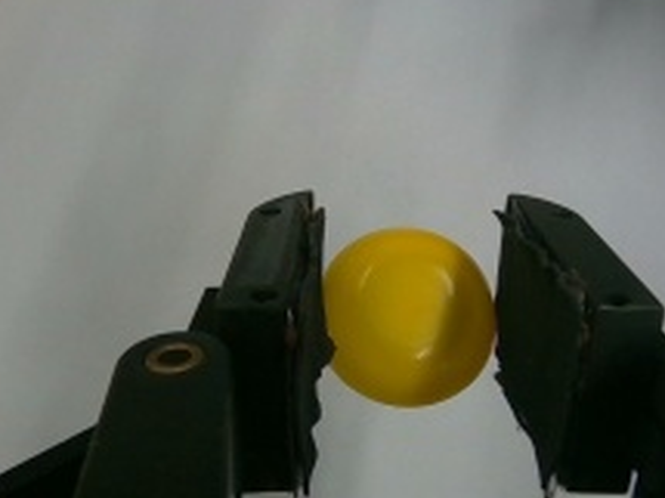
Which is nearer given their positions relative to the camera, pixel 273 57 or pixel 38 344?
pixel 38 344

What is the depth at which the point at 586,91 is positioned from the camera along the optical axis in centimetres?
24.5

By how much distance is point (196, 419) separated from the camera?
0.200 ft

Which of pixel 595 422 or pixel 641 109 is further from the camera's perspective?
pixel 641 109

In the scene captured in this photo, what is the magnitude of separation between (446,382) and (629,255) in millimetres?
155

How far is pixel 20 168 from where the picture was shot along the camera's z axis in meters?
0.234

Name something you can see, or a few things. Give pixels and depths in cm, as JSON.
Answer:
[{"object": "yellow ball", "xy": [409, 317], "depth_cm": 9.0}]

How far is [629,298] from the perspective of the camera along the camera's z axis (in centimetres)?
7.0

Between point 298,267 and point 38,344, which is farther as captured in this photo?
point 38,344

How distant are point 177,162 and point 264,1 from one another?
0.253 feet

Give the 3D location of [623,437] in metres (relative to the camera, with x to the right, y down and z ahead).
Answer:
(0.032, 0.020, 0.073)

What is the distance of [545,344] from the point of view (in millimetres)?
80

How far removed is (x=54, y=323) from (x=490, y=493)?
0.142 metres

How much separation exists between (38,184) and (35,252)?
0.025 meters

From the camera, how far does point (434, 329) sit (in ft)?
0.296

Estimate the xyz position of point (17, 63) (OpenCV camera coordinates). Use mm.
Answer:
(-118, -70, 252)

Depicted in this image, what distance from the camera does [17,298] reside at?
21.6cm

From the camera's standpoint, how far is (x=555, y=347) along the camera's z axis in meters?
0.077
